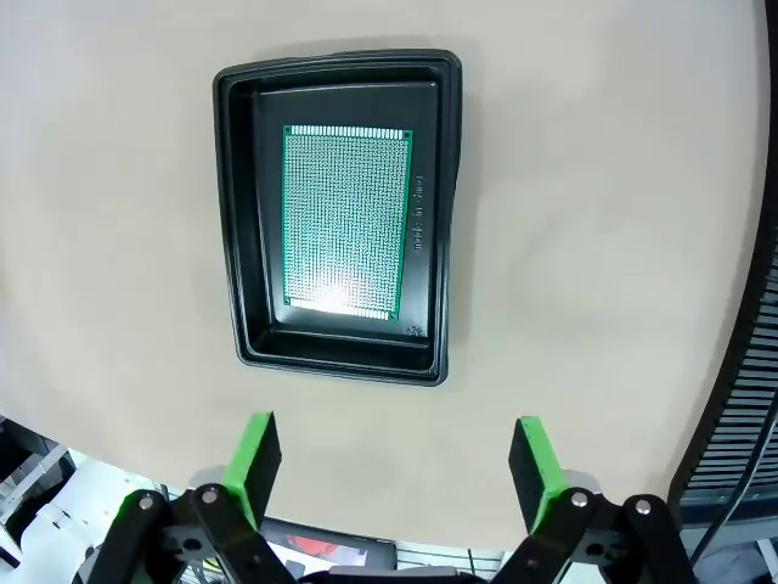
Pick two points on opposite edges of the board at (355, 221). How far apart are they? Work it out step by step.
Physical size ~ 7.8 cm
Opposite edges: (282, 217), (405, 225)
Apparent size = sqrt((405 - 282)**2 + (225 - 217)**2) = 123 px
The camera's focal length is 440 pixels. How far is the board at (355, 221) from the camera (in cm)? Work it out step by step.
Depth = focal length * physical size / apparent size = 440 * 7.8 / 123 = 27.9 cm
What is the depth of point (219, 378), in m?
0.330
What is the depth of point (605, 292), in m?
0.250
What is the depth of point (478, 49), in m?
0.212
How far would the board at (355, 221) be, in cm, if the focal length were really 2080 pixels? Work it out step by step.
Depth = focal length * physical size / apparent size = 2080 * 7.8 / 123 = 131.9 cm
